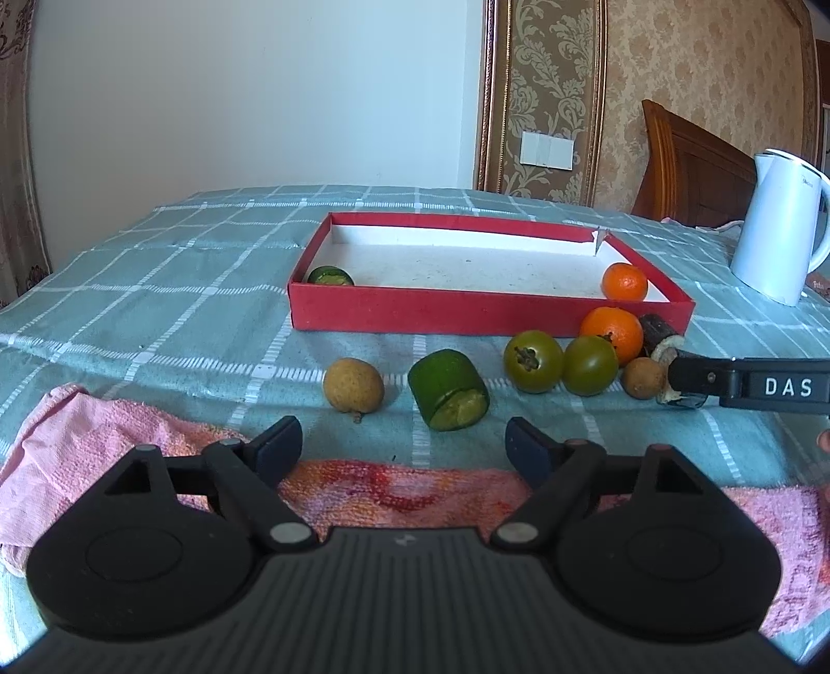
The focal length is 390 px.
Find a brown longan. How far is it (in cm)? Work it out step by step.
Position in the image: (353, 383)
Edges: (323, 374), (383, 400)
Size in pixels = sqrt((383 - 323)**2 + (400 - 374)**2) = 65 px
True size ~ 3.1 cm
Distance = focal length * true size / size in pixels = 390 * 3.1 / 65 = 18.6 cm
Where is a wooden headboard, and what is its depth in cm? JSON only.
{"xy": [690, 160], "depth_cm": 97.0}
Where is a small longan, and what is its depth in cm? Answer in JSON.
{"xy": [642, 378], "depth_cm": 19.3}
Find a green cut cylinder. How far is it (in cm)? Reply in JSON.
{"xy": [449, 397], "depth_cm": 16.3}
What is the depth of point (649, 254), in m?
0.47
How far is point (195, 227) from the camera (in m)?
0.46
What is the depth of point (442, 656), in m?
0.04
